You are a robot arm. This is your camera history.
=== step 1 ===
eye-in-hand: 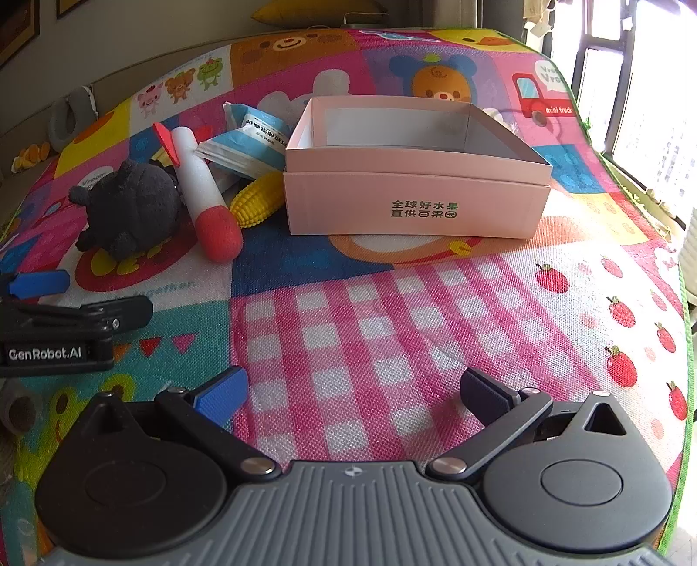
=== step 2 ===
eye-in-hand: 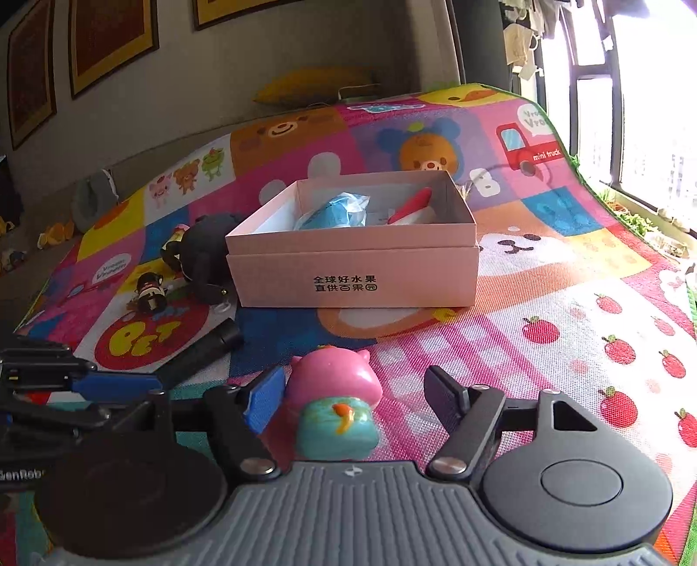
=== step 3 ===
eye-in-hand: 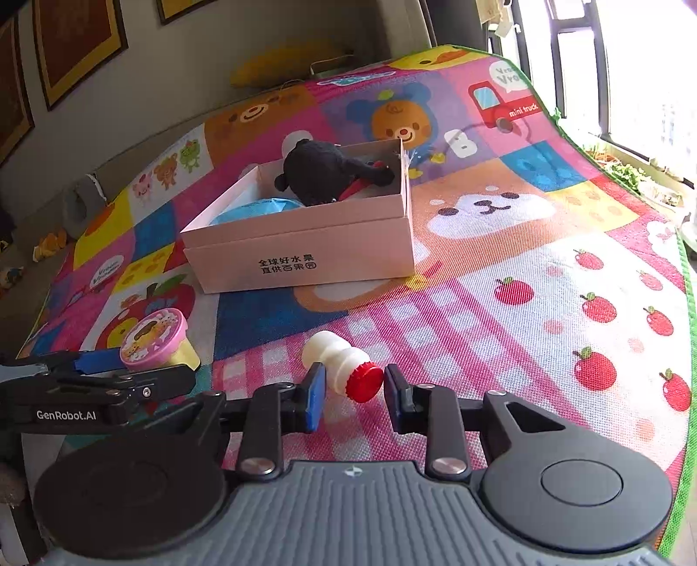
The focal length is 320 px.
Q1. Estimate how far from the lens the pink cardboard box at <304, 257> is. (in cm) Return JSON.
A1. {"estimate_cm": 25.2}

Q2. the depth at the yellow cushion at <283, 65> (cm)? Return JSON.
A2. {"estimate_cm": 85.0}

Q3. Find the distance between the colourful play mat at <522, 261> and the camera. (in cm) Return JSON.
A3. {"estimate_cm": 23.8}

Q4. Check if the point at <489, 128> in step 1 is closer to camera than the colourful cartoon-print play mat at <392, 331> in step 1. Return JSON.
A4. {"estimate": false}

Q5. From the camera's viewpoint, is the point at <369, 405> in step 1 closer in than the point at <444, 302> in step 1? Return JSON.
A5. {"estimate": true}

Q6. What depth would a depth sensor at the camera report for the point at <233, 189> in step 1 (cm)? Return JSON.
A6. {"estimate_cm": 29.3}

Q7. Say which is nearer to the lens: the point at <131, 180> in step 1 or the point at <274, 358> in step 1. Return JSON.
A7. {"estimate": "point at <274, 358> in step 1"}

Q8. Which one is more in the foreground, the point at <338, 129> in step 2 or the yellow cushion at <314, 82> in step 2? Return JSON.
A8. {"estimate": "point at <338, 129> in step 2"}

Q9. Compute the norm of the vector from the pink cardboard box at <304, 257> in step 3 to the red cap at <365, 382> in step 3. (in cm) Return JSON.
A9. {"estimate_cm": 14.1}

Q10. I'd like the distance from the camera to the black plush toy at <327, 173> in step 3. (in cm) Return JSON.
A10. {"estimate_cm": 31.8}

